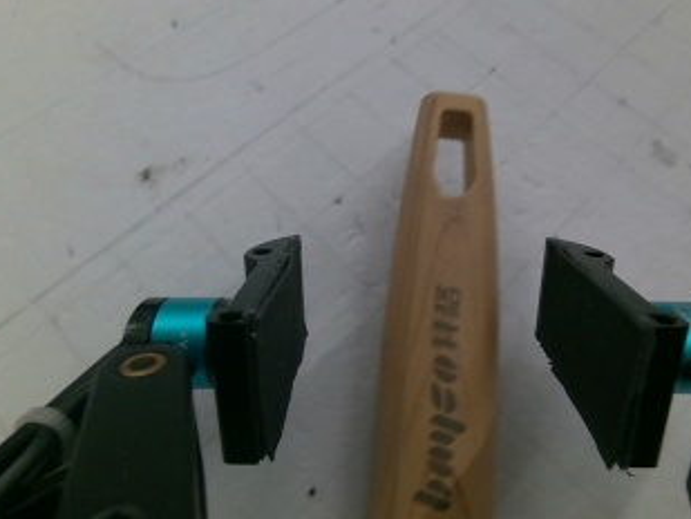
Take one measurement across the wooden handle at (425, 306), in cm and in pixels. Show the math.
Physical size ≈ 2.2 cm
Opposite edges: (387, 304), (496, 310)
Apparent size = sqrt((496 - 387)^2 + (310 - 304)^2) = 109 px
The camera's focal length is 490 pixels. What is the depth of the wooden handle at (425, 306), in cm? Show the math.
Distance = focal length * physical size / apparent size = 490 * 2.2 / 109 = 9.9 cm
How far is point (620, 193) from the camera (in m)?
0.137
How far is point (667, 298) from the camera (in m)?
0.123
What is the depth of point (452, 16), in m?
0.165
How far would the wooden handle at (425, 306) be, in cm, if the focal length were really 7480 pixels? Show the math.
Distance = focal length * physical size / apparent size = 7480 * 2.2 / 109 = 151.0 cm
